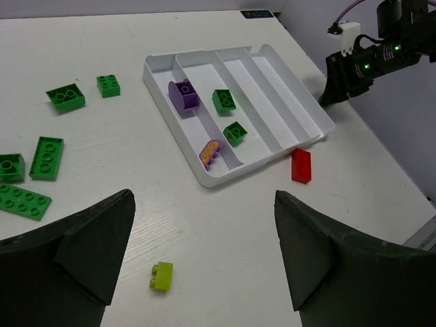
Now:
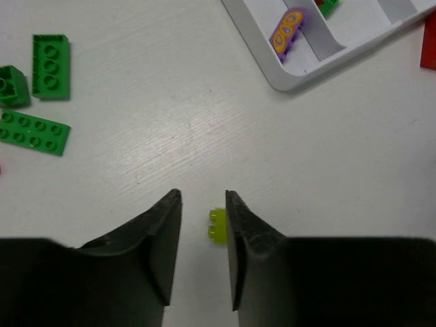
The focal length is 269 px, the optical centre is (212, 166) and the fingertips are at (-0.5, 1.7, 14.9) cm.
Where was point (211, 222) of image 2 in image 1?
[153, 275]
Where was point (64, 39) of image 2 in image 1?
[61, 141]
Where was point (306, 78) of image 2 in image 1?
[222, 180]
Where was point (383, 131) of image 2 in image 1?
[272, 217]
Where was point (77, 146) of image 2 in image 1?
[53, 214]
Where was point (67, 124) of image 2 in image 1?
[51, 197]
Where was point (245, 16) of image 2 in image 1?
[184, 141]
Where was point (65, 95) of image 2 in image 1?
[53, 177]
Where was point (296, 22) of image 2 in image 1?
[215, 147]
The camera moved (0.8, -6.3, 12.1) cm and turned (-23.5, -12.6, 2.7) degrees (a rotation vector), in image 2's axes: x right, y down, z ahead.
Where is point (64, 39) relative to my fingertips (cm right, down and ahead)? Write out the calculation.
Match in image 1: (61, 141)
Lens distortion: small
Corrected for the turn = (61, 141) rotated by (23.5, 12.6, -2.7) degrees = (115, 33)
Disparity in x = 115 - 64 = 51 px
Pixels from centre = 115 - 212 = -97 px
Depth = (focal length × move right - pixels from centre × move ahead) / disparity = (269 × 0.8 - (-97) × 12.1) / 51 = (215.2 - (-1173.7)) / 51 = 1388.9 / 51 = 27.2 cm
Right of the camera ≈ -15.3 cm
Down from the camera ≈ -12.9 cm
Offset = (right, down, depth) - fingertips = (-15.3, -12.9, 27.2) - (-0.5, 1.7, 14.9) = (-14.8, -14.6, 12.3) cm
Is that point where the fingertips would close? no
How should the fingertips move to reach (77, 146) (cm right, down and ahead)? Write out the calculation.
Match in image 1: (53, 214)
Lens distortion: small
Corrected for the turn = (53, 214) rotated by (23.5, 12.6, -2.7) degrees = (124, 108)
Disparity in x = 124 - 77 = 47 px
Pixels from centre = 124 - 212 = -88 px
Depth = (focal length × move right - pixels from centre × move ahead) / disparity = (269 × 0.8 - (-88) × 12.1) / 47 = (215.2 - (-1064.8)) / 47 = 1280 / 47 = 27.2 cm
Right of the camera ≈ -13.9 cm
Down from the camera ≈ -2.0 cm
Offset = (right, down, depth) - fingertips = (-13.9, -2.0, 27.2) - (-0.5, 1.7, 14.9) = (-13.4, -3.7, 12.3) cm
Is that point where the fingertips would close? no
